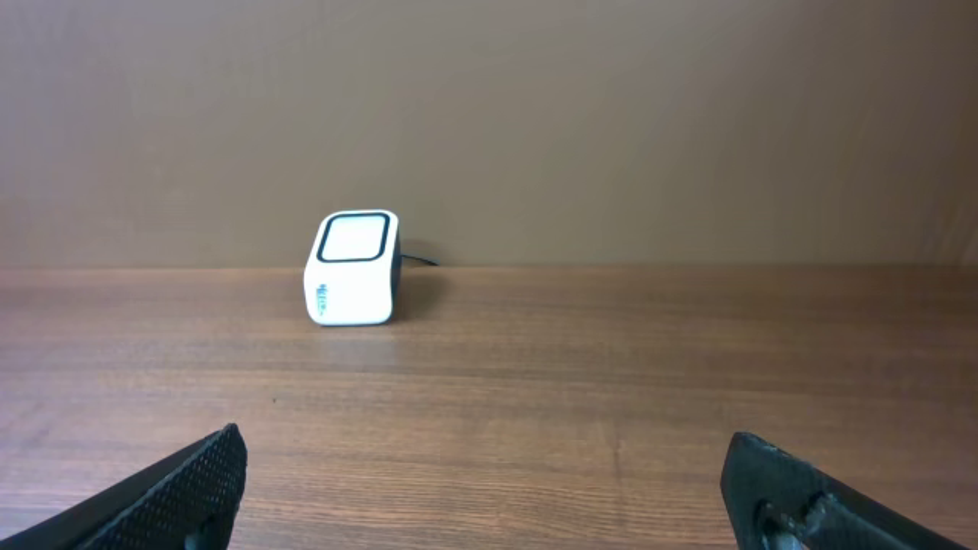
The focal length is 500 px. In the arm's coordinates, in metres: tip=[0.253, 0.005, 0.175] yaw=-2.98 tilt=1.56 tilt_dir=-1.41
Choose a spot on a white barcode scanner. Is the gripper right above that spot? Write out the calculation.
White barcode scanner: at (352, 277)
Spot straight below the gripper: below the picture
Error right in the picture ≈ -0.140 m
Error up in the picture ≈ 0.380 m
Picture right, in the arm's axes = (cos(yaw), sin(yaw)) = (cos(-2.98), sin(-2.98)) = (-0.987, -0.161)
Picture up, in the arm's axes = (-sin(yaw), cos(yaw)) = (0.161, -0.987)
Move = error right × picture right + error up × picture up = -0.140 × (-0.987, -0.161) + 0.380 × (0.161, -0.987) = (0.199, -0.353) m
New position = tip + move = (0.253, 0.005) + (0.199, -0.353) = (0.452, -0.348) m
Length of the move = √(0.199² + (-0.353)²) = 0.405 m
Lined up (within 0.02 m)? 0.405 ≥ 0.02, so no
